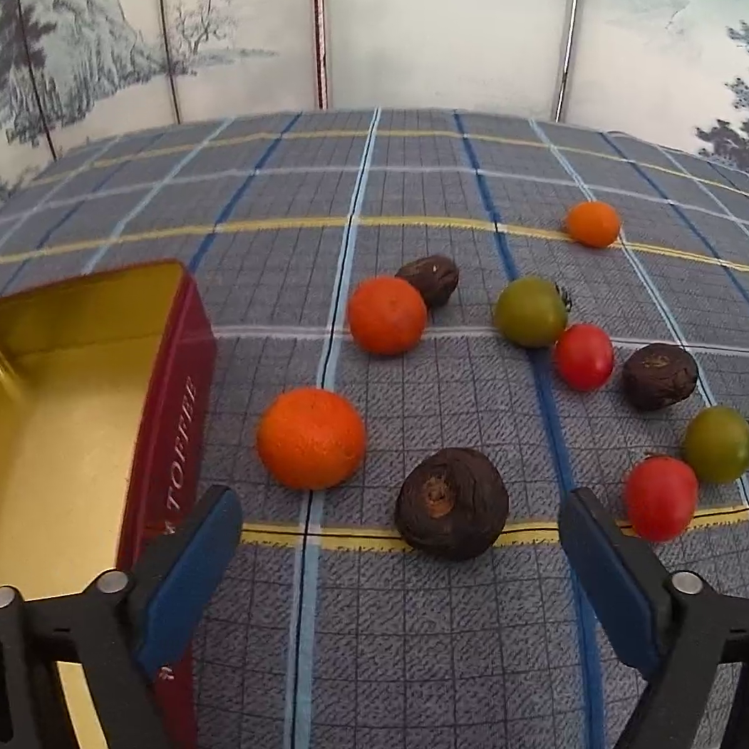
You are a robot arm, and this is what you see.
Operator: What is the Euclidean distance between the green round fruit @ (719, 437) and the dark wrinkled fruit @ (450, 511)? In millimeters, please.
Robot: 120 mm
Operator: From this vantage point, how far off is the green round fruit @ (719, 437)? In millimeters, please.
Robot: 147 mm
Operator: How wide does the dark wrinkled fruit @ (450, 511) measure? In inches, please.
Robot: 1.5 in
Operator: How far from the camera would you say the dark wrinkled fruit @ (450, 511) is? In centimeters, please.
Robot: 13.7 cm
